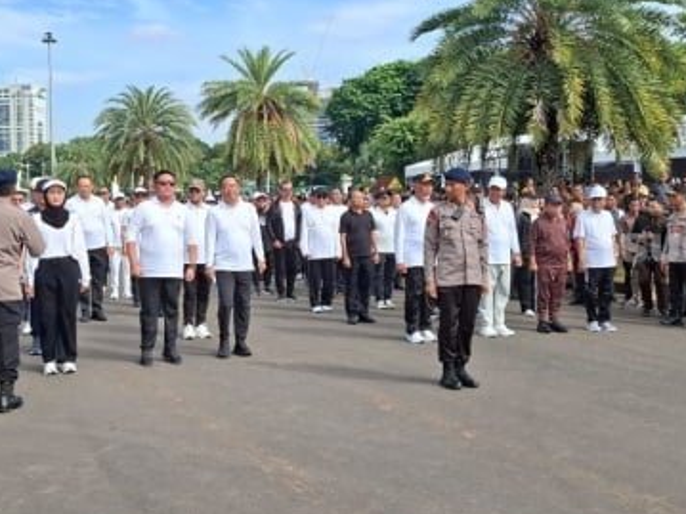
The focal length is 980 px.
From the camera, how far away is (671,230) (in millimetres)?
13542

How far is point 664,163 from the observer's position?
65.1 ft

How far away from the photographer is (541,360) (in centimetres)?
1037

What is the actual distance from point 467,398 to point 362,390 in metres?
0.94

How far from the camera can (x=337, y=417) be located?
756 cm

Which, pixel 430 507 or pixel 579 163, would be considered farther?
pixel 579 163

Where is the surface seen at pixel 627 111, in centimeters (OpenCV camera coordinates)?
(550, -281, 1915)

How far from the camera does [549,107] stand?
19141mm

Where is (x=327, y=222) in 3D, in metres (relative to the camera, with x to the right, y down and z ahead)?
(-0.25, -0.55, 15.61)

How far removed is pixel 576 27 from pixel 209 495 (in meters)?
15.8

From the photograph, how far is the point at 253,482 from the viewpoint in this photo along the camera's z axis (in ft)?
19.1

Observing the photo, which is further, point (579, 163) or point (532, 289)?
point (579, 163)

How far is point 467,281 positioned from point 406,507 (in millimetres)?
3897

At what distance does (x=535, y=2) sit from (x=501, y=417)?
1321 centimetres

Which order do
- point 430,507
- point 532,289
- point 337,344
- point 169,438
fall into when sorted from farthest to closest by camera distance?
1. point 532,289
2. point 337,344
3. point 169,438
4. point 430,507

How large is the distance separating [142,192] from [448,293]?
8.10 metres

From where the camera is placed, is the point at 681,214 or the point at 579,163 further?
the point at 579,163

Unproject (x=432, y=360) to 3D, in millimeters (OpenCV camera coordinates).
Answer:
(945, 1088, 10385)

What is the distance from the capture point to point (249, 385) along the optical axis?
29.3 feet

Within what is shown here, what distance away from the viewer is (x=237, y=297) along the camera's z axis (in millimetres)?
10874

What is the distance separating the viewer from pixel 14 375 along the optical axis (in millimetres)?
7869

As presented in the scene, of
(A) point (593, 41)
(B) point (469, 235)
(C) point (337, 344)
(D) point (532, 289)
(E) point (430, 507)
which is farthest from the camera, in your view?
(A) point (593, 41)

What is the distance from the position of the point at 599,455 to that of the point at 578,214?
749 centimetres
